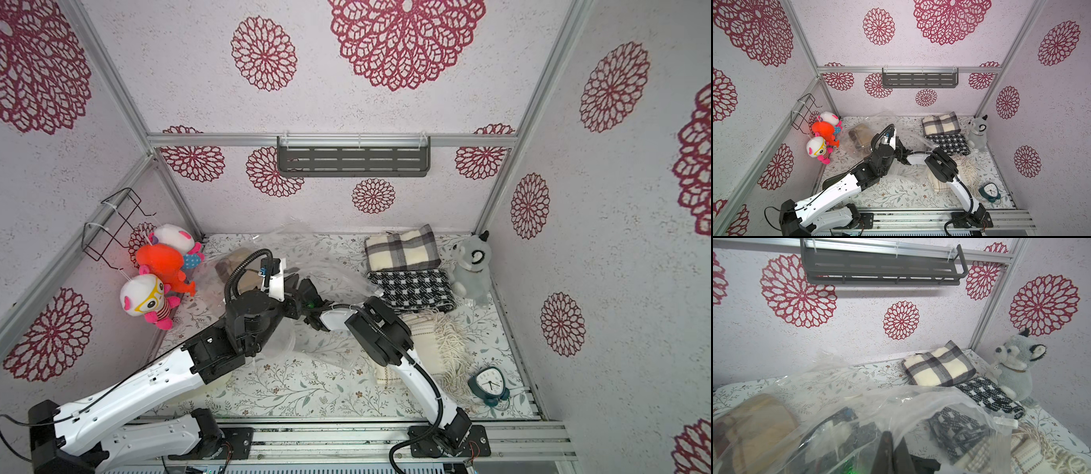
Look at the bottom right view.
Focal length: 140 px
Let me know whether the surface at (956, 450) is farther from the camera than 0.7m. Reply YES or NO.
NO

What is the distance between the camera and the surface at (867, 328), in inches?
23.1in

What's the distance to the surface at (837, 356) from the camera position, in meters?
0.601m

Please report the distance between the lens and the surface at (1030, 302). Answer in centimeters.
58.4cm

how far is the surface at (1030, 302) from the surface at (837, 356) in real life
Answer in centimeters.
80.4cm

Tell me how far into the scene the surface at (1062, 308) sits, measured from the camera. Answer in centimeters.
50.6cm

